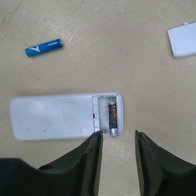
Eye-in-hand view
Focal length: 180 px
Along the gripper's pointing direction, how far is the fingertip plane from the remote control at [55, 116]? 4.6 cm
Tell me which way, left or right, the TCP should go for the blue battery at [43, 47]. Left
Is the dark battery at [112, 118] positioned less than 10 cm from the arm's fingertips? Yes
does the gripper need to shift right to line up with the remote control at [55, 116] No
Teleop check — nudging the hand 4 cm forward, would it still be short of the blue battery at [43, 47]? Yes
